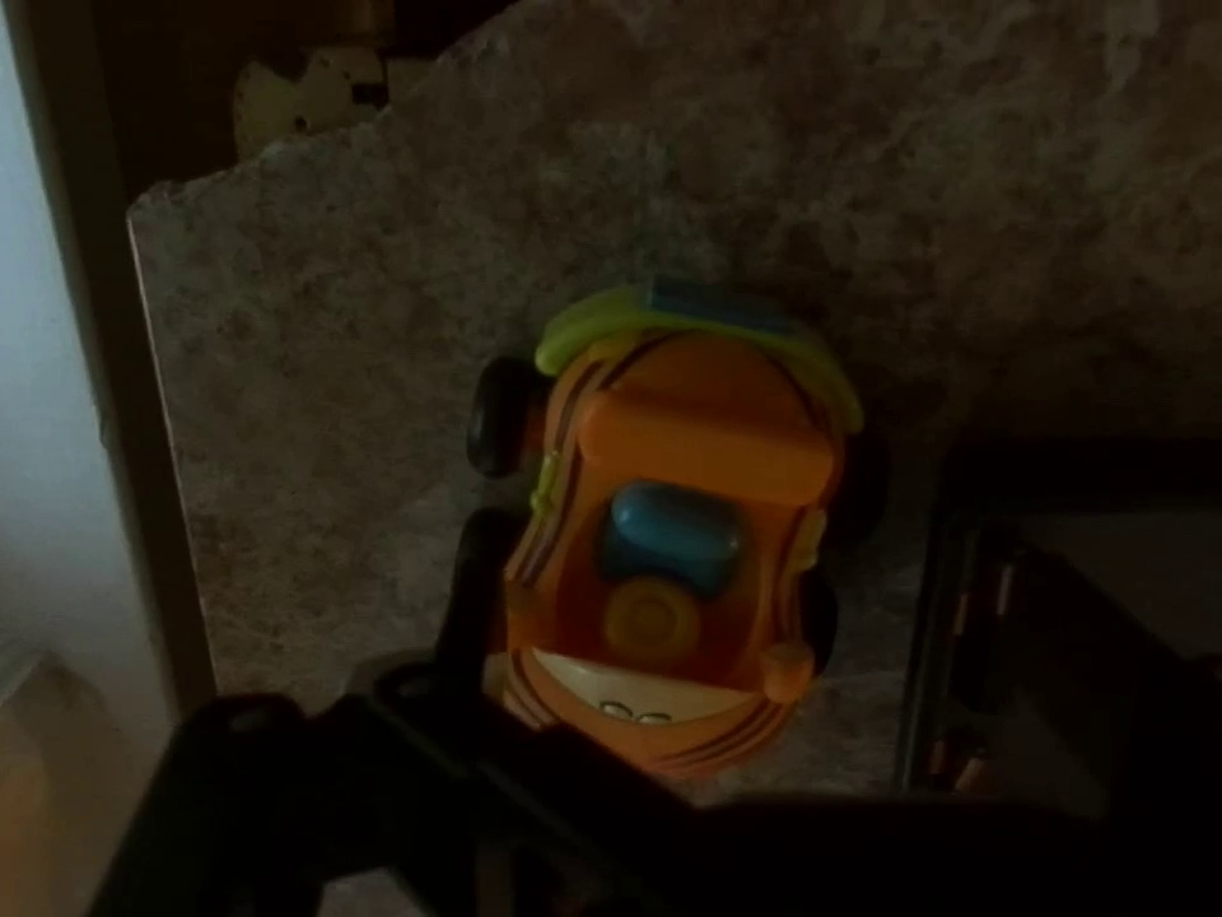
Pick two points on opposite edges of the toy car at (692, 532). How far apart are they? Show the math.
Actual span ≈ 8.5 cm
Endpoints: (469, 456), (825, 578)
Apparent span = √((825 − 469)² + (578 − 456)²) = 376 px
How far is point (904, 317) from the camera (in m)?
0.220
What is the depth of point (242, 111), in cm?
23.3
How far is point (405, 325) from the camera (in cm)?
23.3
